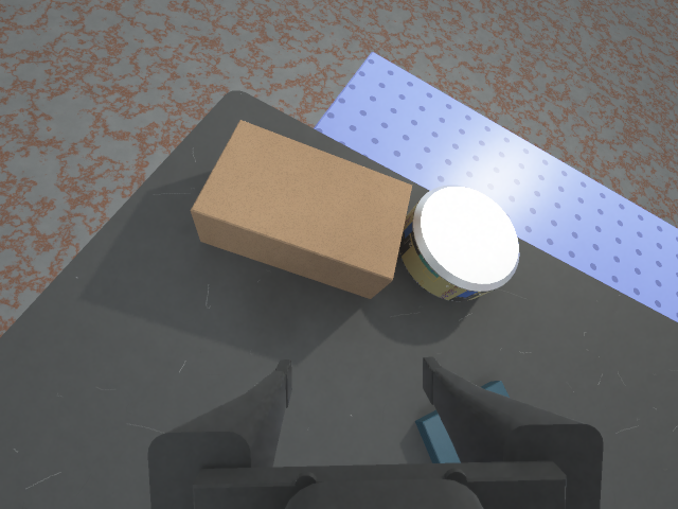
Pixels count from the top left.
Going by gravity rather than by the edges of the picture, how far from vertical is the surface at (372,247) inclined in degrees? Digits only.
90

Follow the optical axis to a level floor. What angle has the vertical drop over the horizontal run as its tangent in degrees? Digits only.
64

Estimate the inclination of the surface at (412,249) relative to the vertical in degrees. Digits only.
1

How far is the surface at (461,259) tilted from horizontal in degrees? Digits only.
0

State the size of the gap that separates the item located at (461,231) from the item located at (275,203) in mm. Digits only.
9

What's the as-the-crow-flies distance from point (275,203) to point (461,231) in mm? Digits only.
131

